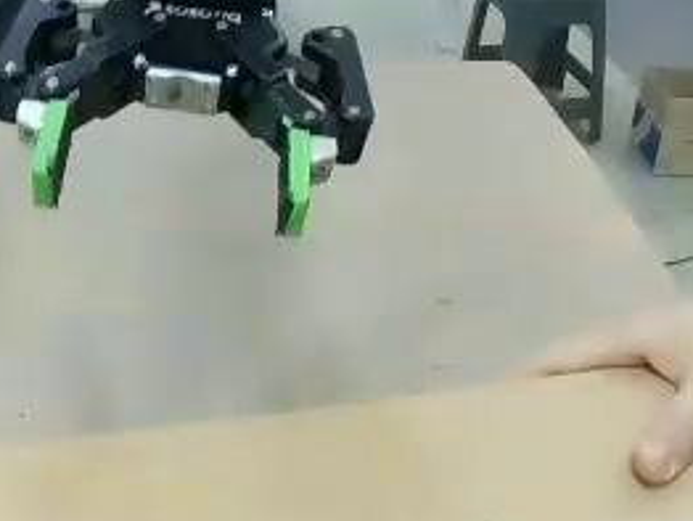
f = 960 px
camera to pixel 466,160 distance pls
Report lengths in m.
0.730 m
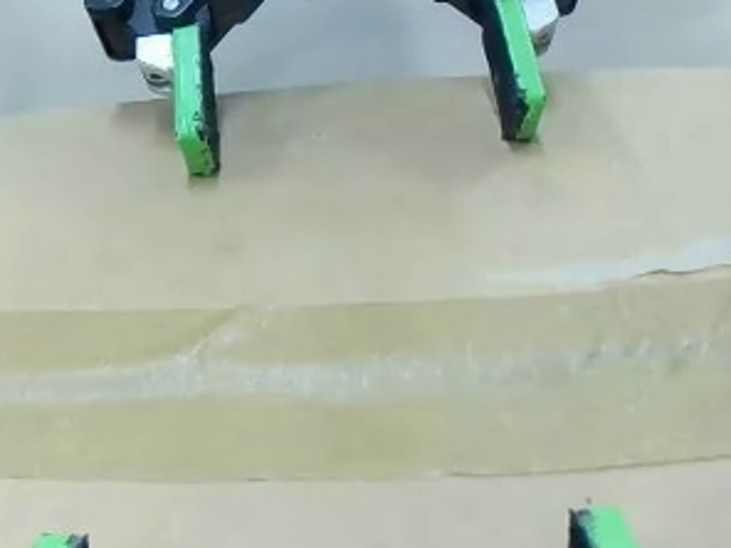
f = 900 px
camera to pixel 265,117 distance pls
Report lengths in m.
0.296 m
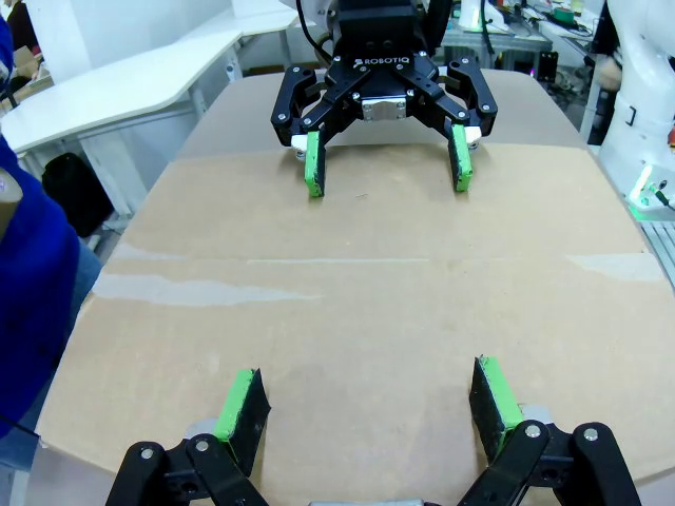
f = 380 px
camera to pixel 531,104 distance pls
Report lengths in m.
0.558 m
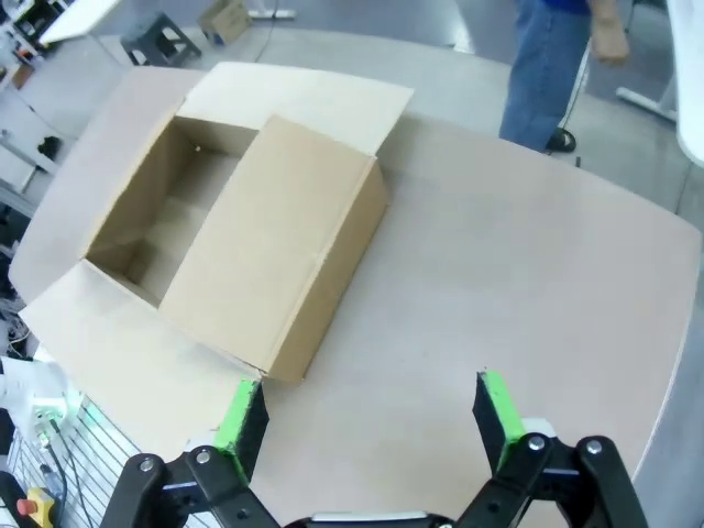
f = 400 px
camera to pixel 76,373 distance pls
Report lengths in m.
0.358 m
